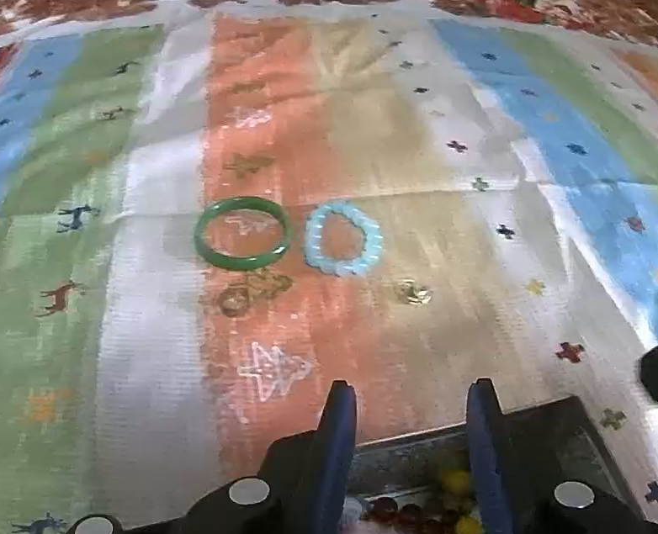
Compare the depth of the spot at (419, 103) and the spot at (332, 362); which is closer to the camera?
spot at (332, 362)
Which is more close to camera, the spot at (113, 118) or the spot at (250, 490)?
spot at (250, 490)
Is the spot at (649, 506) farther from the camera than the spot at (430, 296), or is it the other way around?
spot at (430, 296)
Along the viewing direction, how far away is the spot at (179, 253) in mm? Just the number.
360
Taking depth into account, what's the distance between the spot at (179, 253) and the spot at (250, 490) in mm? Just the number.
298
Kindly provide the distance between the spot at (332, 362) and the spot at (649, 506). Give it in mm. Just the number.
206
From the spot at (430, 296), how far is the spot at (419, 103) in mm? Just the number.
262
